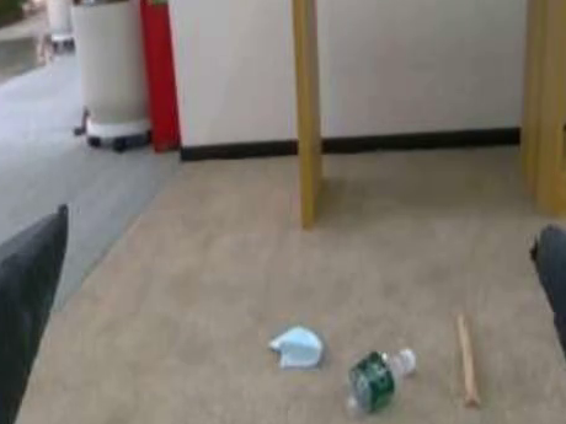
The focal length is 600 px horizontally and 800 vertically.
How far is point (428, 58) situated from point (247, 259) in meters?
0.977

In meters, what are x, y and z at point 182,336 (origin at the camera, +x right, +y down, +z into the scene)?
(-0.212, 0.198, 1.260)

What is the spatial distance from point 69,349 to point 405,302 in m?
0.718

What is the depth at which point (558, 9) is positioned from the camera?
1561 millimetres

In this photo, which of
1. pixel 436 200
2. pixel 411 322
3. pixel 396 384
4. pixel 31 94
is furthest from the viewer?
pixel 31 94

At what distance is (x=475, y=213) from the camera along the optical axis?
1666mm

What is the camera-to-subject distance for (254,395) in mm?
1066

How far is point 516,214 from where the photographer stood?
162.4 cm

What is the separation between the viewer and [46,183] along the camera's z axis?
2.272 m

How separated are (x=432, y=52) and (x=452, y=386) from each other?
128.5 centimetres

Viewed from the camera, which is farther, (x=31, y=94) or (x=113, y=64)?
(x=31, y=94)

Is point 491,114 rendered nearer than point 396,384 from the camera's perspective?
No

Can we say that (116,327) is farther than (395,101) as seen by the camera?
No

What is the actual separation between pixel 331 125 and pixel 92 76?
1.010m

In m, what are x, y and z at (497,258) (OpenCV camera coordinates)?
(0.500, 0.083, 1.425)

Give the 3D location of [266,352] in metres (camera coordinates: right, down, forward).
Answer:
(-0.033, 0.207, 1.177)

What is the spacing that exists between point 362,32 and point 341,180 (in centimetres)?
43.9

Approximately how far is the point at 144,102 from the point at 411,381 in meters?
1.783

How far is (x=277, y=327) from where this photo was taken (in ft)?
4.115

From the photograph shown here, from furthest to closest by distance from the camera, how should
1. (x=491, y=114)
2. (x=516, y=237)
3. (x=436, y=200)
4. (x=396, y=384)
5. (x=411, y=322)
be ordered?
1. (x=491, y=114)
2. (x=436, y=200)
3. (x=516, y=237)
4. (x=411, y=322)
5. (x=396, y=384)

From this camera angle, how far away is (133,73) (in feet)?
8.159

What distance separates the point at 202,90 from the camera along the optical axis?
7.429ft

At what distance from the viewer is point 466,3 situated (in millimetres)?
2083
